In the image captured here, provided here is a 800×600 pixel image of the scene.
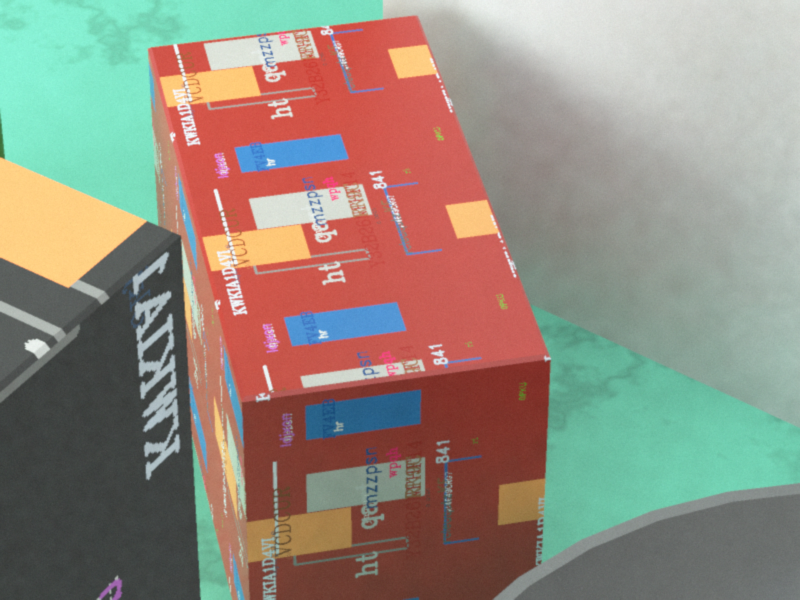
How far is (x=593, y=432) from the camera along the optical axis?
71.7 cm

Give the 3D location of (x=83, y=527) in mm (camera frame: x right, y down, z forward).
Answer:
(-47, 34, 464)

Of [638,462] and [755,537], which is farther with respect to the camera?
[638,462]

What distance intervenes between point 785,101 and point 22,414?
27.3 cm

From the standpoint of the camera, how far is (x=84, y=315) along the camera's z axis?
0.443 m

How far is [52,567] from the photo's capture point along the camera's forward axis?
46.1 cm

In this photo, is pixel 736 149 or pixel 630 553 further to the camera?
pixel 736 149

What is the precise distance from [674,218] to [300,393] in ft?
0.446

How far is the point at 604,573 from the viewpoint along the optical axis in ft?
1.975

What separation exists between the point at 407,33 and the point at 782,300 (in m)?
0.104

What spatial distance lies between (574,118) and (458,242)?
3.16 inches

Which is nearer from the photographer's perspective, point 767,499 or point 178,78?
point 767,499

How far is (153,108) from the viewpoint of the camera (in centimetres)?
70.0

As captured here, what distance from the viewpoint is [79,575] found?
46.9cm

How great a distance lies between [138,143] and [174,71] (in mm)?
117

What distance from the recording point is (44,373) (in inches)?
17.27

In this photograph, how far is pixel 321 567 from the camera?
636 mm

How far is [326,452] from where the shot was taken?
616 millimetres

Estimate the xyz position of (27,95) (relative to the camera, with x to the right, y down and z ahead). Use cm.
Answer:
(-9.8, -5.4, 81.8)

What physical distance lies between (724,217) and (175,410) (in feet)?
0.816

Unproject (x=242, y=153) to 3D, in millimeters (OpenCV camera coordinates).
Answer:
(-34, -31, 663)
